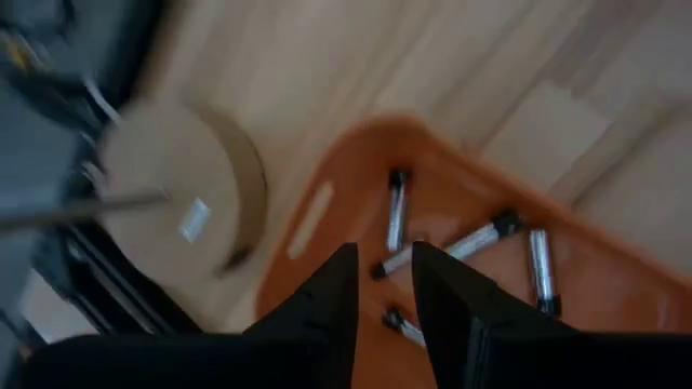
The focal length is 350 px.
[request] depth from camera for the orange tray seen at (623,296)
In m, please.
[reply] 0.186 metres
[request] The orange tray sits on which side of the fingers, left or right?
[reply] right
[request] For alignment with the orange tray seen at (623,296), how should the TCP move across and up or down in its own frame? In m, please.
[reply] right 0.137 metres, then down 0.058 metres
